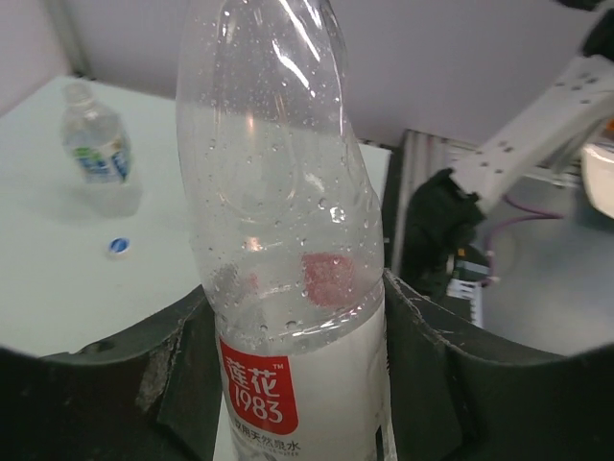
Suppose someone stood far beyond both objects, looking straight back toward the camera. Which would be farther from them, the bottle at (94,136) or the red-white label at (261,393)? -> The red-white label.
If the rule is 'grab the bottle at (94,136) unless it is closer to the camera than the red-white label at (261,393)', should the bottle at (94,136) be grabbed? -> Yes.
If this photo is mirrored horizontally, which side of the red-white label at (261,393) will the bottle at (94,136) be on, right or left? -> Right.
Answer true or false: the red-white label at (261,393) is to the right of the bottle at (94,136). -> True.
